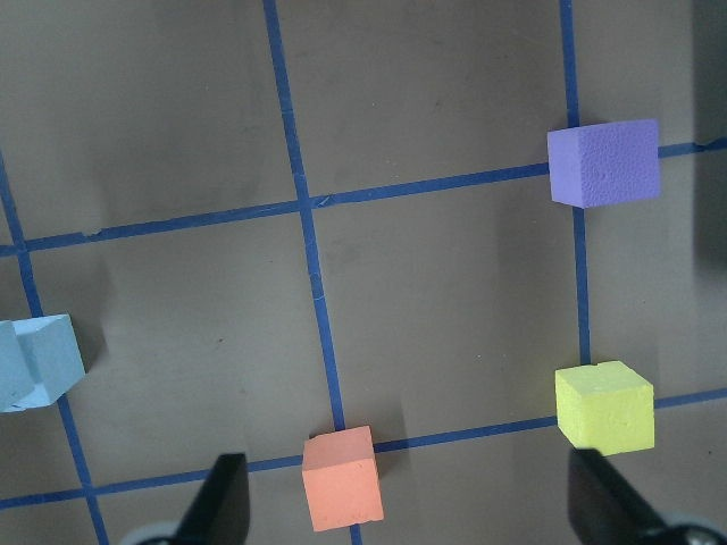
Q1. In three-dimensional space, how far apart are the spot at column 322, row 208 and the spot at column 139, row 279? Report lengths in inches. Answer in a sentence.
A1. The straight-line distance between the spot at column 322, row 208 and the spot at column 139, row 279 is 6.7 in.

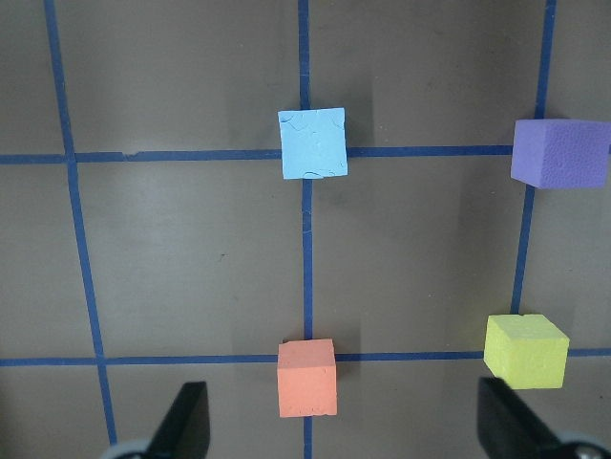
Q2. In three-dimensional space, how far apart are the spot at column 362, row 382 and the spot at column 327, row 259? Report lengths in inches. Answer in a sentence.
A2. The straight-line distance between the spot at column 362, row 382 and the spot at column 327, row 259 is 6.3 in.

